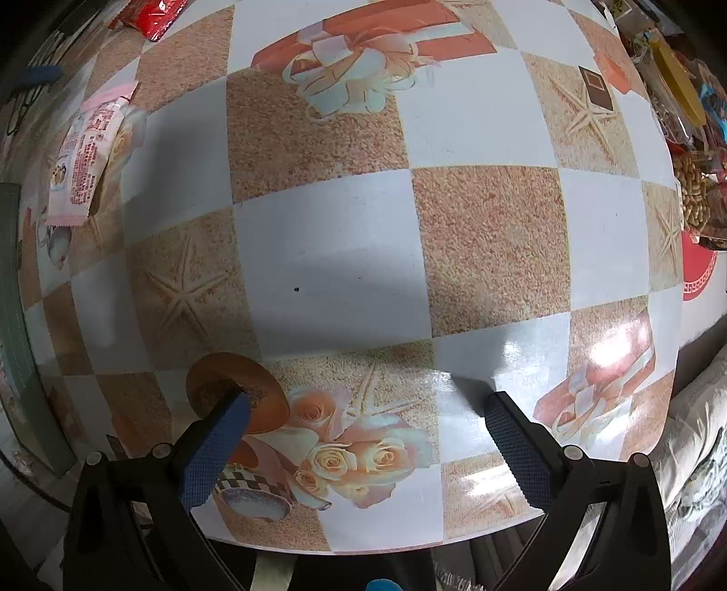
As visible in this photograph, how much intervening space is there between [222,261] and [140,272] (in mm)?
67

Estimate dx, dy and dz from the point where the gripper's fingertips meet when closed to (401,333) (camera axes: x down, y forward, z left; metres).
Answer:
(-0.025, 0.012, -0.017)

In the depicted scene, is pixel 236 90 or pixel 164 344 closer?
pixel 236 90

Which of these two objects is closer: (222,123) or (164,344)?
(222,123)

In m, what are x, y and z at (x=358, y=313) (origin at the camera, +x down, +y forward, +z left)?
(0.001, 0.139, 0.004)

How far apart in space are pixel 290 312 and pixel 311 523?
171mm

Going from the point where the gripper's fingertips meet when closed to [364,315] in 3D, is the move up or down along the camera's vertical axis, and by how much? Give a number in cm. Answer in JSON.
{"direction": "up", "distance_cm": 3.4}

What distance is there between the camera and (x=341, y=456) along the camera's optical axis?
158 millimetres

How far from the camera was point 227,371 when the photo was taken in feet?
0.478

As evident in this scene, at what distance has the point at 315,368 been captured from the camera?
145mm

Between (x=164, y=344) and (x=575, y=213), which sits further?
(x=164, y=344)

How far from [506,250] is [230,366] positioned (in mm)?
164

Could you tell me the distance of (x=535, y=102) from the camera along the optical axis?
0.360ft

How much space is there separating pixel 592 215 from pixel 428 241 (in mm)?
113

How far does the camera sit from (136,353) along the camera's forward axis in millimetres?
147

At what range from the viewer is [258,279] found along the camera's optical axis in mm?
136

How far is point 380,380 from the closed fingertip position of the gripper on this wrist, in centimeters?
1.9

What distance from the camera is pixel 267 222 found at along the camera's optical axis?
0.130 meters

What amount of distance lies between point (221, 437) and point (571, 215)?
212 mm

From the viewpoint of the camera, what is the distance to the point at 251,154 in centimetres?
12.1

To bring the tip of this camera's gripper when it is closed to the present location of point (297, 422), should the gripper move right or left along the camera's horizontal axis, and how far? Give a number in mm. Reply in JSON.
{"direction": "left", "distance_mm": 41}

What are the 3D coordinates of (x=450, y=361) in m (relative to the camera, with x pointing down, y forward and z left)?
(0.027, 0.144, -0.045)

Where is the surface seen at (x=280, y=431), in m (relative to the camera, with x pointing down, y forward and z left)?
(0.073, 0.154, 0.052)

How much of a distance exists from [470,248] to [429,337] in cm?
5.0

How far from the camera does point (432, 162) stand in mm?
122
